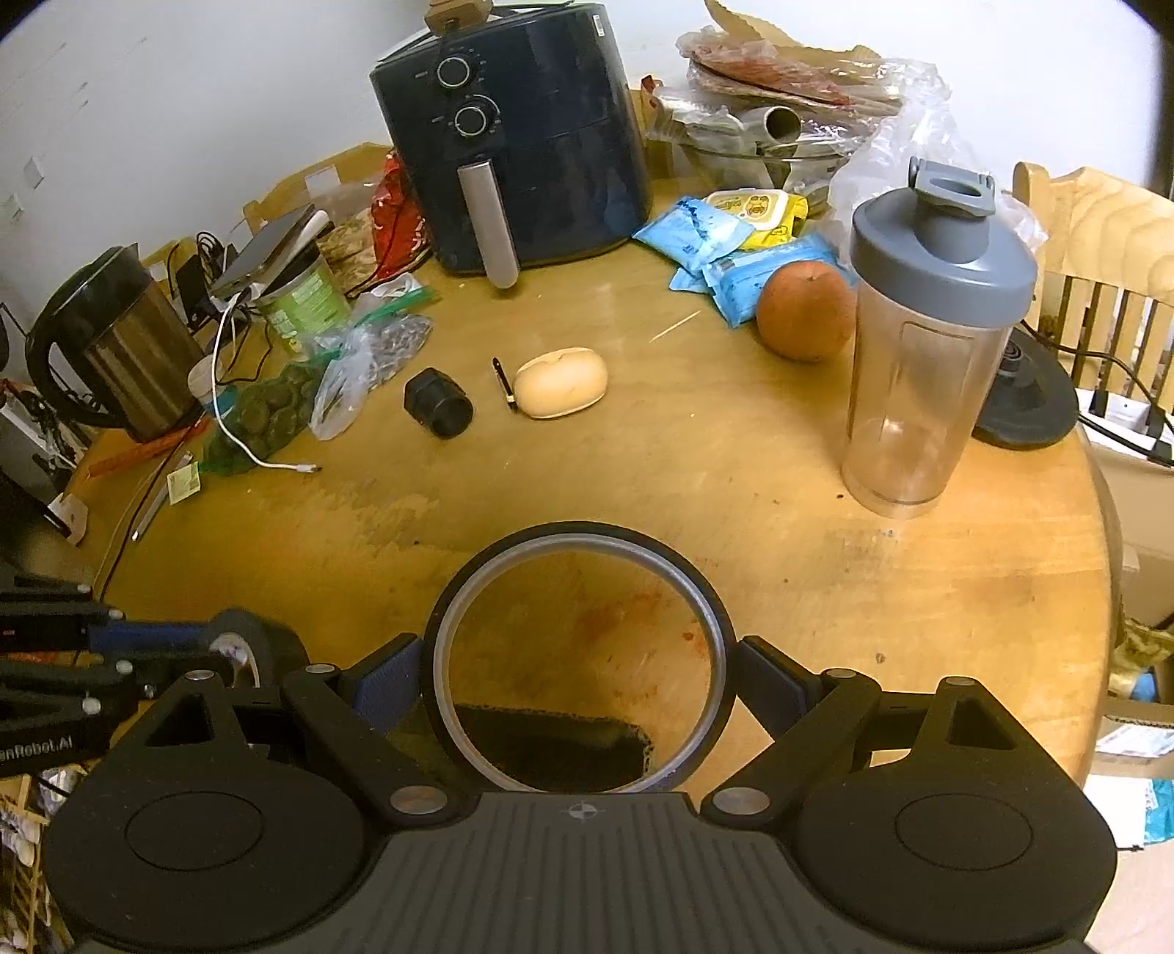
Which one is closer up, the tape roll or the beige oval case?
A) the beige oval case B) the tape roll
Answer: B
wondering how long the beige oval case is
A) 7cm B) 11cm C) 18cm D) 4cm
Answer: A
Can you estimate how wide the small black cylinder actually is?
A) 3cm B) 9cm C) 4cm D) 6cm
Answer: C
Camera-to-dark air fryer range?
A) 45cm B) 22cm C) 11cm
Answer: A
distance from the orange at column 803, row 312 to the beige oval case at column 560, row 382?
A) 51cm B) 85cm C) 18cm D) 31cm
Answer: C
